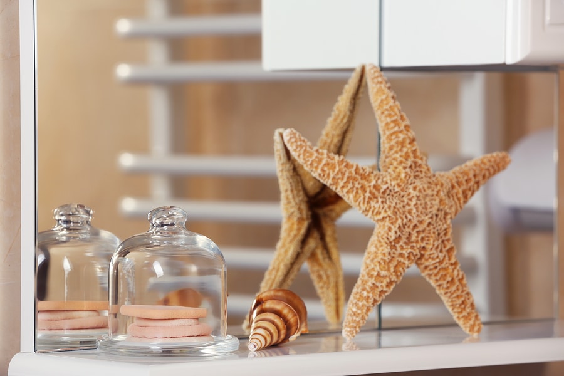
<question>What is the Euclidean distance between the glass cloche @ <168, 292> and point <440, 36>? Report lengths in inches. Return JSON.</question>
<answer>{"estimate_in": 11.2}</answer>
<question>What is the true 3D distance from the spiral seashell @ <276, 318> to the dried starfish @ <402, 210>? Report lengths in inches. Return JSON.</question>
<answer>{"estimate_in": 4.8}</answer>
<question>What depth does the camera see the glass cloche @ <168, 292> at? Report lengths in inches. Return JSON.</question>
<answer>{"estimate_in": 30.1}</answer>
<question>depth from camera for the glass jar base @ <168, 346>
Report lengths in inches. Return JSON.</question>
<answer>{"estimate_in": 29.5}</answer>
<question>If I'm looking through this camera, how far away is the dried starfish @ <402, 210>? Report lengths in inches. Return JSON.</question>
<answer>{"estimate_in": 32.1}</answer>
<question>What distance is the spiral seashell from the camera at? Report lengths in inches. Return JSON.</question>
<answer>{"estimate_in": 31.1}</answer>
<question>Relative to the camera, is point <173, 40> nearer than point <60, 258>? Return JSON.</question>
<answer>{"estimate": false}</answer>
